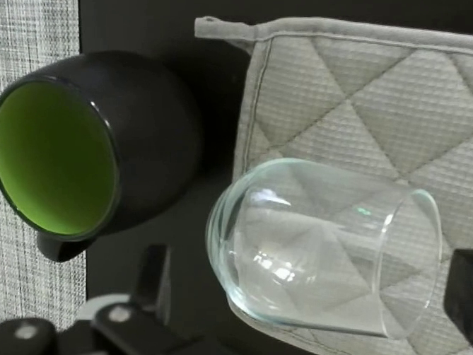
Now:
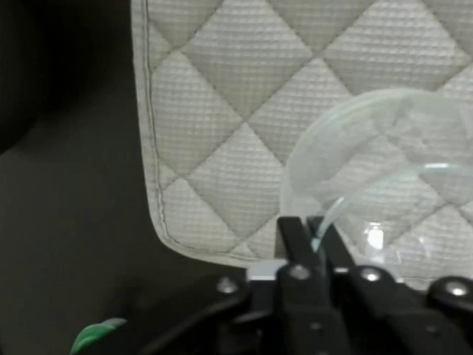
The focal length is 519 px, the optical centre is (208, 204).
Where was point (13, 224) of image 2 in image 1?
[133, 270]
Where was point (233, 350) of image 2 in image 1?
on the gripper
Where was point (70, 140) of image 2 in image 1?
[203, 210]
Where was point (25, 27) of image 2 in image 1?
[193, 115]
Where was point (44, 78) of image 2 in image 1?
[199, 159]
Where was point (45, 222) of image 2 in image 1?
hidden
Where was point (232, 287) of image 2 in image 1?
on the gripper
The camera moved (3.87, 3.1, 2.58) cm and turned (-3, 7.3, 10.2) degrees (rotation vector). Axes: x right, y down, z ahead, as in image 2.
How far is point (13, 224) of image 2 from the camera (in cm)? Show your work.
Same point in image 1: (133, 270)
Lens distortion: small
Corrected for the turn = (133, 270) rotated by (3, -7.3, -10.2) degrees = (76, 262)
Disparity in x = 76 - 13 = 63 px
Pixels from centre = 76 - 208 = -132 px
Depth = (focal length · move right - pixels from centre · move ahead) / disparity = (519 · 3.87 - (-132) · 2.58) / 63 = (2008.53 - (-340.56)) / 63 = 2349.09 / 63 = 37.3 cm
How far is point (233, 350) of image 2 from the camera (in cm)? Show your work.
Same point in image 1: it moves with the camera, so can't triangulate
Estimated depth ≈ 12.3 cm
